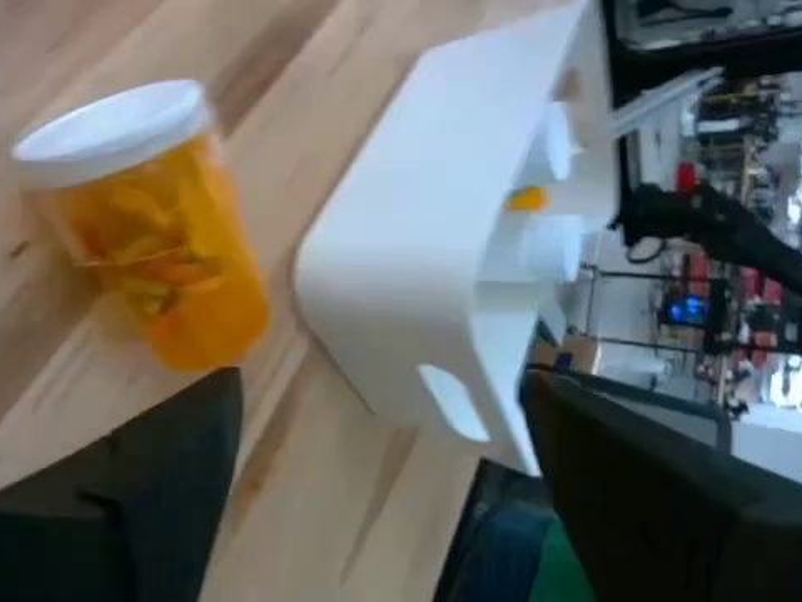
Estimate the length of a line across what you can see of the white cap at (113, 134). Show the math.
True span ~ 4.4 cm
Endpoints: (22, 171), (205, 97)
Span in the image = sqrt((205 - 22)**2 + (171 - 97)**2) = 197 px
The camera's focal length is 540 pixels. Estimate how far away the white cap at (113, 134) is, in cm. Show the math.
Distance from the camera = focal length * true span / span in the image = 540 * 4.4 / 197 = 12.1 cm
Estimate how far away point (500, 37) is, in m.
0.249
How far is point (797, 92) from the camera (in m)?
3.798
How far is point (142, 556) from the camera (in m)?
0.065
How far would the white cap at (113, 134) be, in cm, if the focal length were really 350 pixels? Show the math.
Distance from the camera = focal length * true span / span in the image = 350 * 4.4 / 197 = 7.8 cm
